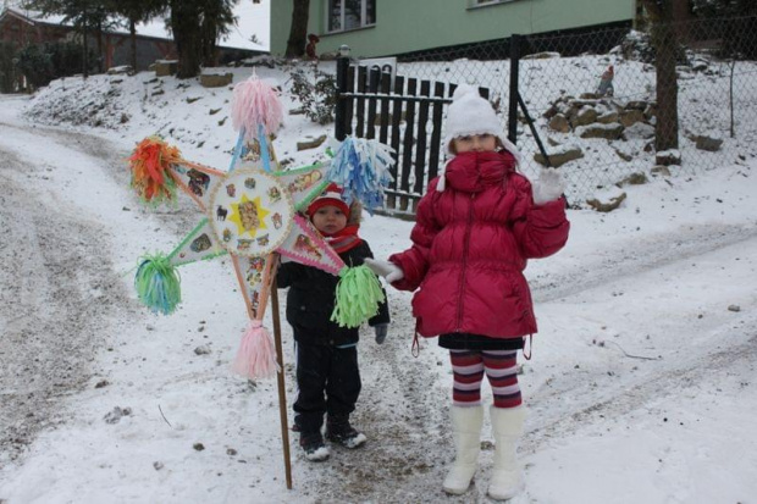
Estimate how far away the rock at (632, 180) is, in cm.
878.1
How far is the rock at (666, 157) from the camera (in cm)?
918.8
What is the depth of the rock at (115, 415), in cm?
376.0
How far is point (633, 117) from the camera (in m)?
10.00
